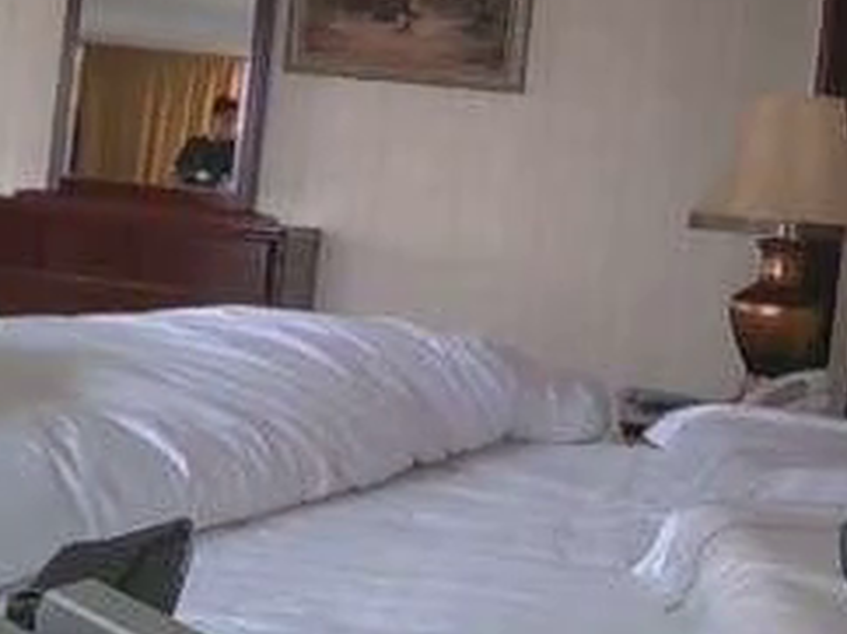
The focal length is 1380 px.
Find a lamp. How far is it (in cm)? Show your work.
Location: (799, 187)
Edge pixels: (749, 109), (826, 327)
Apparent span = √((826 − 749)² + (327 − 109)²) = 231 px
Real span ≈ 50.9 cm
Distance = focal length × real span ÷ apparent span = 1380 × 50.9 ÷ 231 = 304.1 cm
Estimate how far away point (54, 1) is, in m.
4.55
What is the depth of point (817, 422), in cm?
229.5
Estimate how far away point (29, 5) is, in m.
4.56
